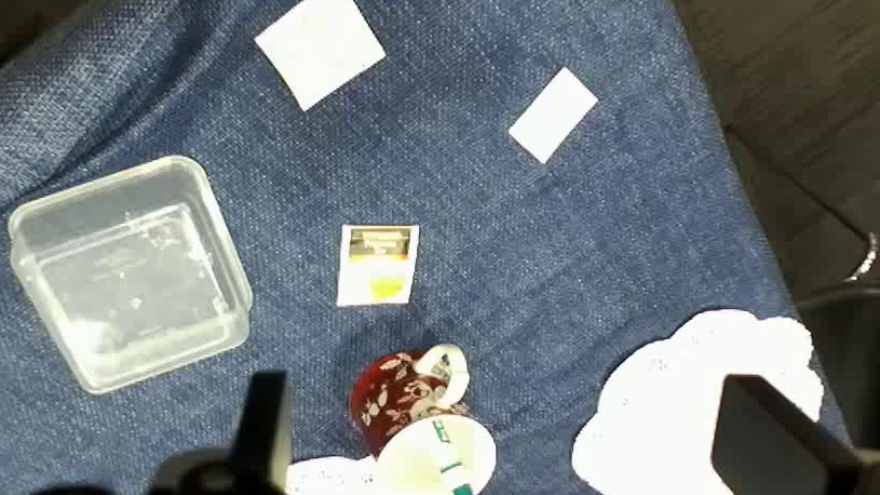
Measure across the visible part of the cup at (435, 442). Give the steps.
True size ≈ 8.1 cm
Edges: (378, 462), (483, 426)
Apparent size = √((483 − 378)² + (462 − 426)²) = 111 px
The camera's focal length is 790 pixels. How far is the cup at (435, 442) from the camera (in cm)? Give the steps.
Depth = focal length × true size ÷ apparent size = 790 × 8.1 ÷ 111 = 57.6 cm
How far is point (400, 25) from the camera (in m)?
0.512
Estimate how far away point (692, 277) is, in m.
0.666
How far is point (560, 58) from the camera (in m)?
0.547
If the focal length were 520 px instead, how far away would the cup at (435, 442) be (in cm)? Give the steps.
Depth = focal length × true size ÷ apparent size = 520 × 8.1 ÷ 111 = 37.9 cm
